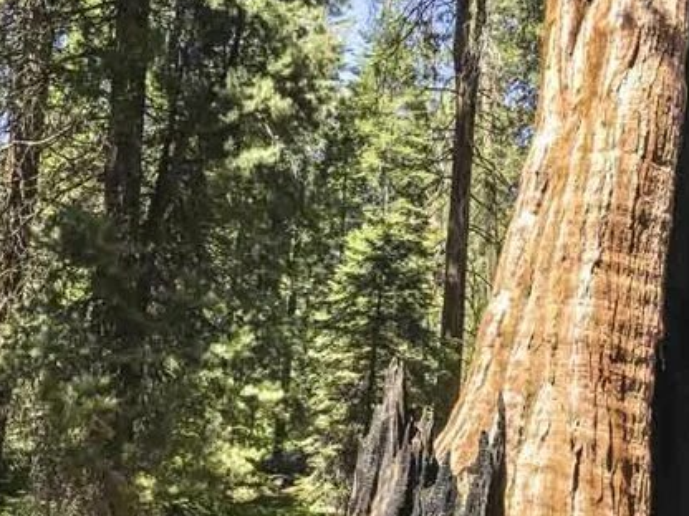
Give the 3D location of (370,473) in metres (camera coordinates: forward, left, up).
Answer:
(4.87, -0.12, -1.05)

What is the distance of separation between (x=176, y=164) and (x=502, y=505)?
8.32 m

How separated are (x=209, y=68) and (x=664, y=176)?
7.66 metres

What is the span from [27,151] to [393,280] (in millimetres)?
8074

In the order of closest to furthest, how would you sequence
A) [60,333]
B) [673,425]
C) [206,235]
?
[673,425]
[60,333]
[206,235]

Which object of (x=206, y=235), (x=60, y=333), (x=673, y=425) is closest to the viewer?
(x=673, y=425)

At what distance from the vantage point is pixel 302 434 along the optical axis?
20953mm

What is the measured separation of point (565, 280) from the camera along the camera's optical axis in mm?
5963

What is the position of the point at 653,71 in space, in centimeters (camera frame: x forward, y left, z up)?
(625, -194, 117)

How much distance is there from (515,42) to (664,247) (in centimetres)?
855

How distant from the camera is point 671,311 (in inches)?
247

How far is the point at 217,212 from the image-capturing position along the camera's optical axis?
12.3 m

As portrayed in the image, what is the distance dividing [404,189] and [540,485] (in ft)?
46.8

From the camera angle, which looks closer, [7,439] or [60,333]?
[60,333]

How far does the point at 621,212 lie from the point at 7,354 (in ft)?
21.7

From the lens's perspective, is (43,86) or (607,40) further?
(43,86)

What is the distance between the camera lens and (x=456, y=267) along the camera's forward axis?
1308 cm

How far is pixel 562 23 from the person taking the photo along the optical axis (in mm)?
6892

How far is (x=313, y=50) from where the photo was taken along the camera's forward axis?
41.4ft

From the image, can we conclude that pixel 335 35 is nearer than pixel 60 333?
No

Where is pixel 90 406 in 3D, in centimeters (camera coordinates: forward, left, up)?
(999, 241, -143)

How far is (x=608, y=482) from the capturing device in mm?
5485

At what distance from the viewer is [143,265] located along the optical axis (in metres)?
11.2
